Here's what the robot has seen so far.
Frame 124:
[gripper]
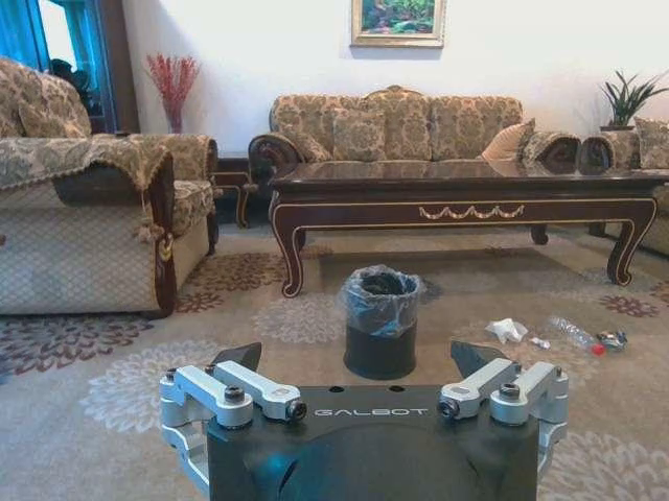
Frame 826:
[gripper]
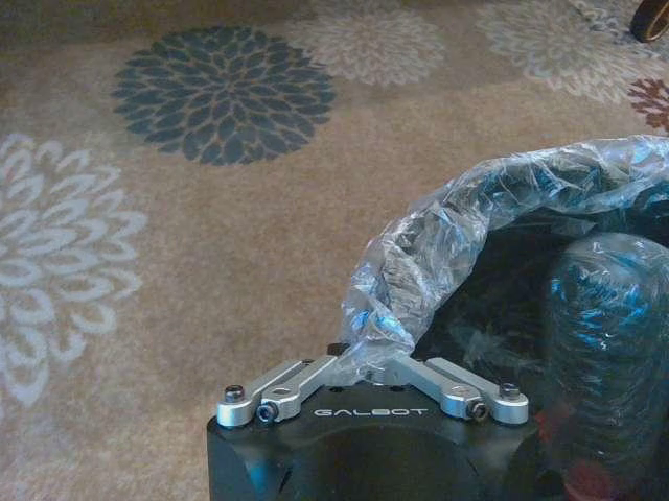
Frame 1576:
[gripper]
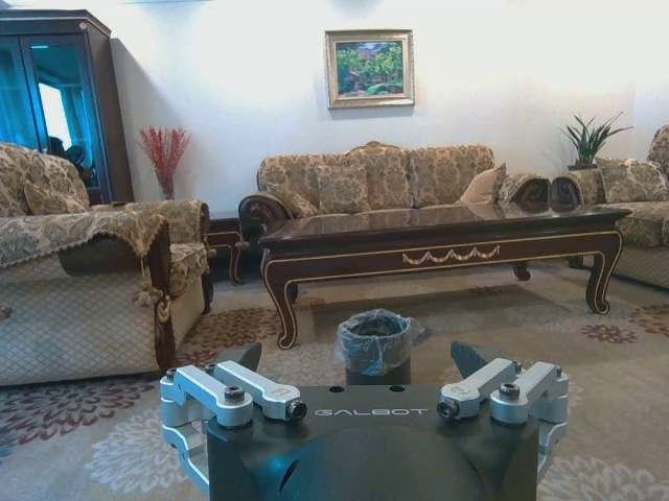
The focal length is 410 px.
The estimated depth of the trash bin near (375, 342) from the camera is 4.0 feet.
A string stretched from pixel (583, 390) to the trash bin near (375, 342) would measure 2.4 feet.
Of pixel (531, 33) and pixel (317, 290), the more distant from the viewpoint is pixel (531, 33).
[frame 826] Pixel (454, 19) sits 3.1 feet from the camera.
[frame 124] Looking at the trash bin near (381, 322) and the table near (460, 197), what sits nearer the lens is the trash bin.
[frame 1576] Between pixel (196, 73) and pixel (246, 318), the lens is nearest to pixel (246, 318).
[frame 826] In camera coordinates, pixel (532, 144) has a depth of 2.5 feet.
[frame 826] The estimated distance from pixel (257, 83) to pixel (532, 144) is 1.7 feet.
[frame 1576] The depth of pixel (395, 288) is 8.9 feet.
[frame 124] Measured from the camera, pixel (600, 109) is 12.2 feet away.
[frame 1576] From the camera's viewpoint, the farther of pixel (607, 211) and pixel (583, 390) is pixel (607, 211).
